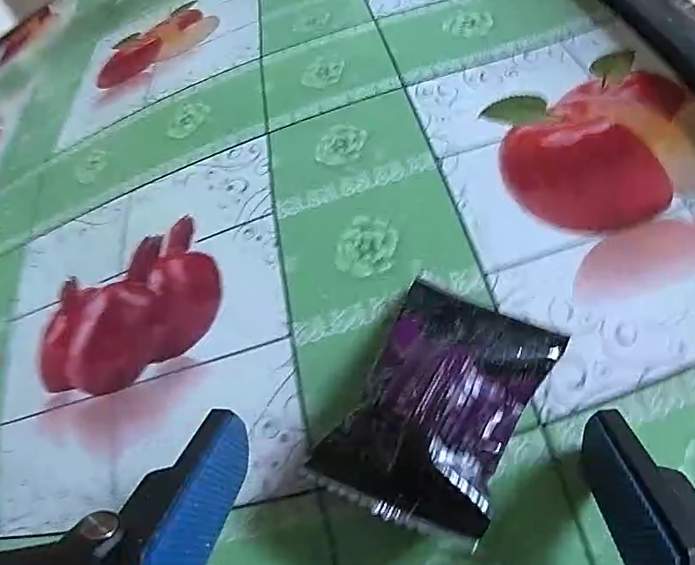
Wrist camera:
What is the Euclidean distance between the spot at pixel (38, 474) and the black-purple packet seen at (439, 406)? approx. 0.144 meters
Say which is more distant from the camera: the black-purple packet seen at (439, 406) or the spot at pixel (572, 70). the spot at pixel (572, 70)
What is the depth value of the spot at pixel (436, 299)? approx. 0.141 meters
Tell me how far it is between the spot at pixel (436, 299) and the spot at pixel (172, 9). approx. 0.309 meters
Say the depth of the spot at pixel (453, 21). approx. 0.218 meters
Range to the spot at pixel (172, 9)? approx. 0.328 meters
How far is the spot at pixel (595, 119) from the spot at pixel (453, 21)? approx. 0.090 meters
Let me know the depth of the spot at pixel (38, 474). approx. 0.159 meters
